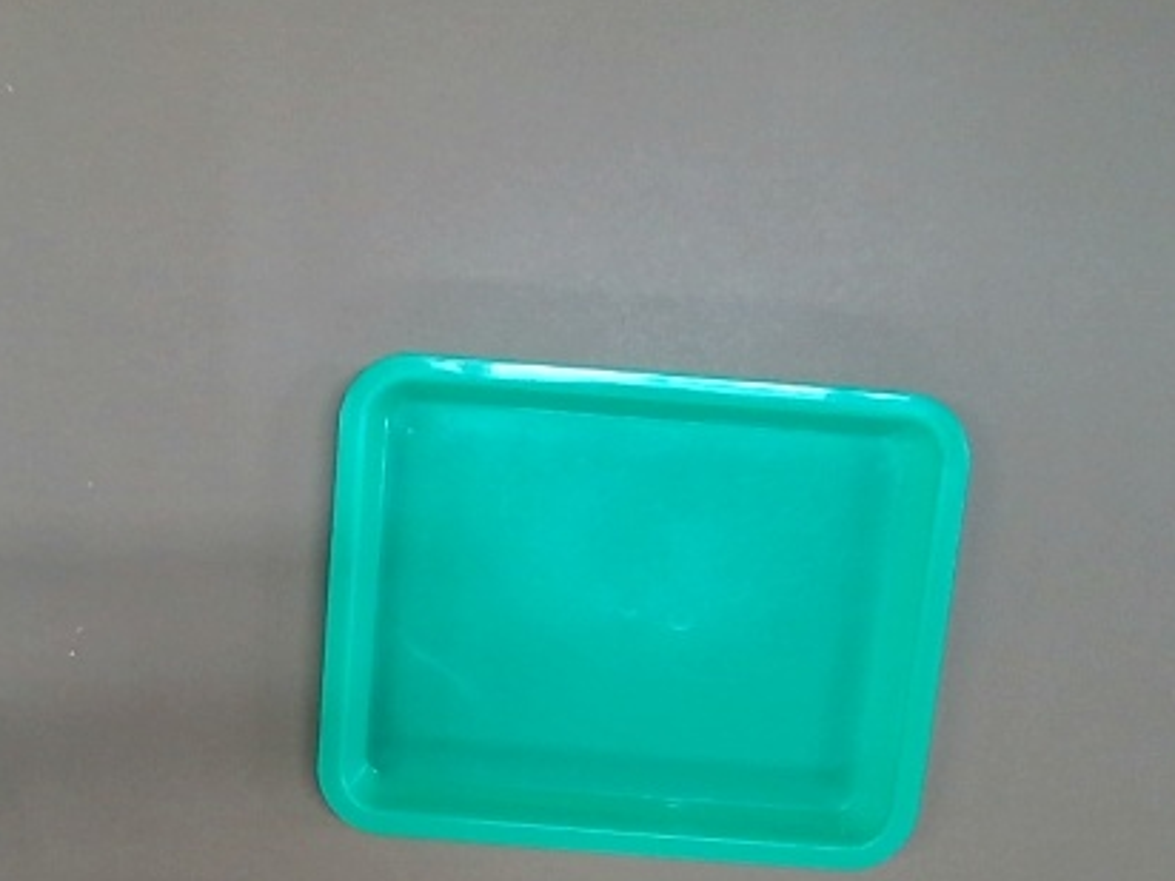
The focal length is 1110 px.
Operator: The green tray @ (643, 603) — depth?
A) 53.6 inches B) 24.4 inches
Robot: B
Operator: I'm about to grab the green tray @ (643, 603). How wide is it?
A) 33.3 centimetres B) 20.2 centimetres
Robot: A
